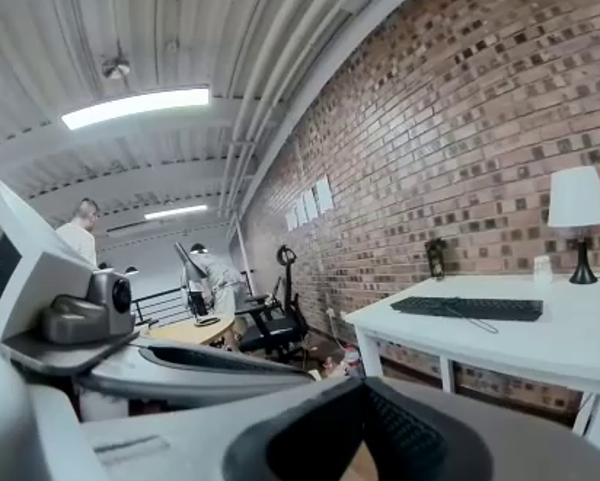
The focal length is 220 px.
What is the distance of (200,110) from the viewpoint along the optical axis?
2372mm

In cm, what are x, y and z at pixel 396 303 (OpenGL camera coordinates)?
(31.2, -20.8, -65.2)

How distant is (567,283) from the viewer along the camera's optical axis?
0.358m

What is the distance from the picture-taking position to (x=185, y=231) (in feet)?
17.401

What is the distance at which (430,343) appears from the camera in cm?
41.6

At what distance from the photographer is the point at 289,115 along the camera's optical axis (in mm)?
2450

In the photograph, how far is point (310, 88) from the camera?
1.933 metres

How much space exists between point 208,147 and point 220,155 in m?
0.358

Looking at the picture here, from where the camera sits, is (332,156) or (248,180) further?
(248,180)

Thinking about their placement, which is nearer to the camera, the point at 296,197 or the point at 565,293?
the point at 565,293

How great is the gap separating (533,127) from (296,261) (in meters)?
2.623

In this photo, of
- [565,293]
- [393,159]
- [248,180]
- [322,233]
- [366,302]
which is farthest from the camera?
[248,180]

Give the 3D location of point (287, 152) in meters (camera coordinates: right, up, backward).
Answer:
(-0.173, 1.038, -2.618)

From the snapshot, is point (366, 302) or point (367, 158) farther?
point (366, 302)

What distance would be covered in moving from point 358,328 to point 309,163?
5.777ft

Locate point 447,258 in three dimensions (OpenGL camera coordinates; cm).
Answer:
(72.2, -7.8, -92.1)

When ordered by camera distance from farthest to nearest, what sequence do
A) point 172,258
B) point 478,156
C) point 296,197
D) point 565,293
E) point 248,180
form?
1. point 172,258
2. point 248,180
3. point 296,197
4. point 478,156
5. point 565,293

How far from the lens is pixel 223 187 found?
4262mm

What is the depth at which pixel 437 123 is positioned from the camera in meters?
0.877

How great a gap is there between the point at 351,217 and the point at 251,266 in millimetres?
4737

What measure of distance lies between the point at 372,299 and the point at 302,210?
1277 millimetres

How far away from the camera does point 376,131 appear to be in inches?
49.94

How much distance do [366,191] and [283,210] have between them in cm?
168.2
